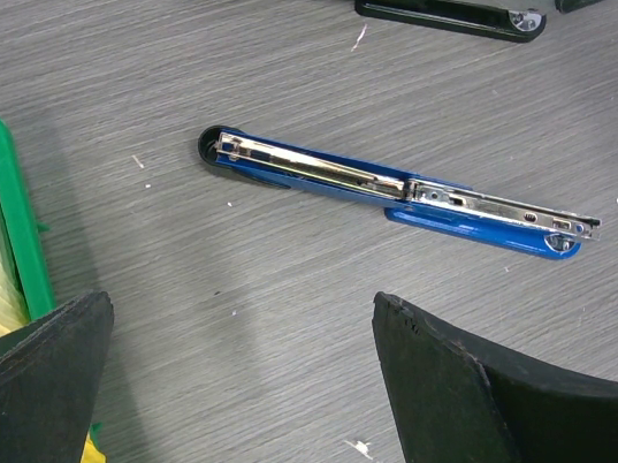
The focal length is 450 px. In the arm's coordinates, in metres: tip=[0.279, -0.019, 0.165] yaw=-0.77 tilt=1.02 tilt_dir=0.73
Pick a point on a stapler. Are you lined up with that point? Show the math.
Stapler: at (494, 6)
Where the gripper would land if it went straight down: (216, 306)
Gap right in the image: about 0.194 m
Gap up in the image: about 0.213 m
Image right, in the arm's axes = (cos(yaw), sin(yaw)) = (cos(-0.77), sin(-0.77)) = (0.718, -0.696)
Image up, in the arm's axes = (-sin(yaw), cos(yaw)) = (0.696, 0.718)
Move = gap right * image right + gap up * image up = 0.194 * (0.718, -0.696) + 0.213 * (0.696, 0.718) = (0.288, 0.018) m
New position = tip + move = (0.279, -0.019) + (0.288, 0.018) = (0.567, -0.001) m
Distance to move = sqrt(0.288^2 + 0.018^2) = 0.289 m
Lined up (within 0.02 m)? 0.289 >= 0.02, so no
